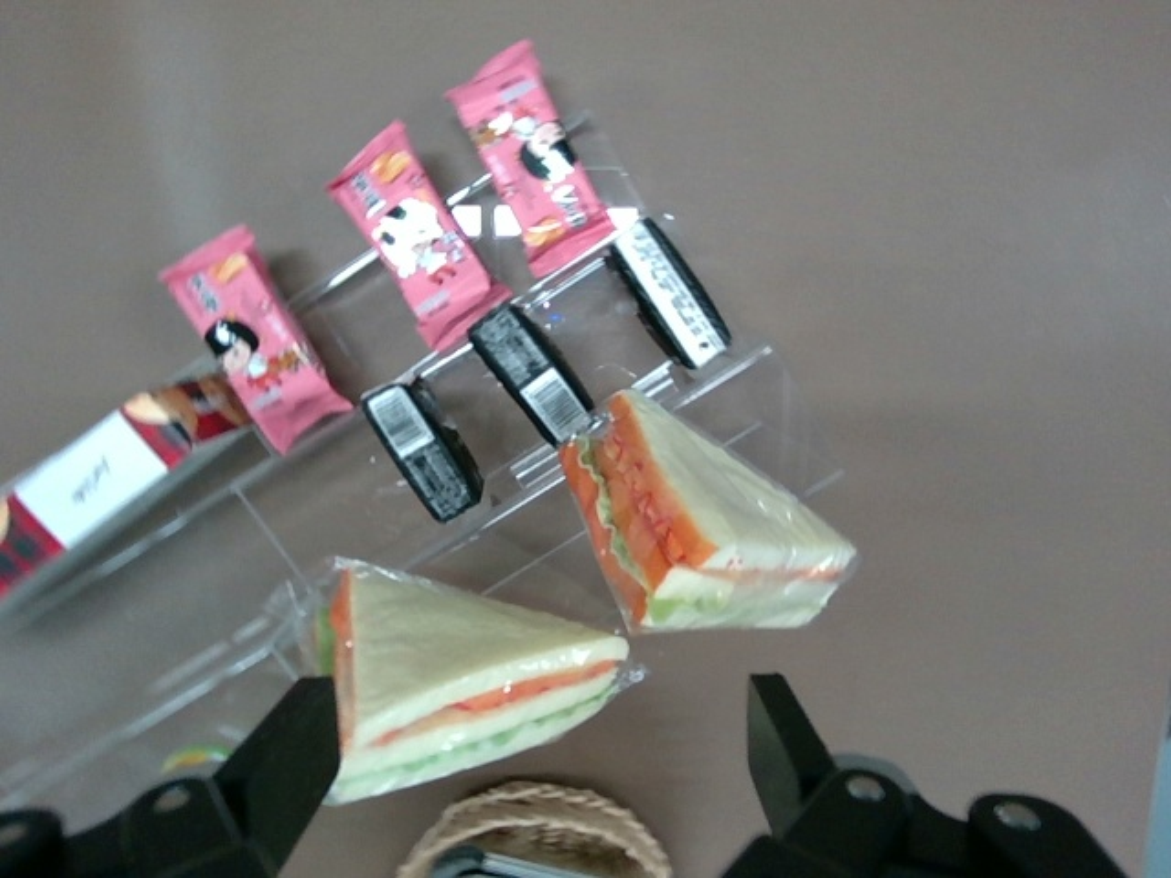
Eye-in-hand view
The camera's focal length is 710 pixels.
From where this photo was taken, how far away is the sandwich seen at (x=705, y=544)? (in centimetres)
23.1 cm
